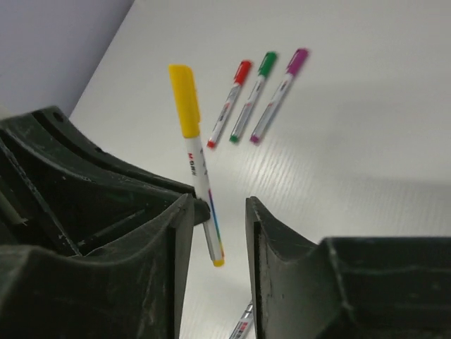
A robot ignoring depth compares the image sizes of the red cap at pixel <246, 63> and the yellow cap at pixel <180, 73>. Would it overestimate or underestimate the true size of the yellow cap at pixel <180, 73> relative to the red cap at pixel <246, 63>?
Overestimate
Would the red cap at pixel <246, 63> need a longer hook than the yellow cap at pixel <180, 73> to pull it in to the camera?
Yes
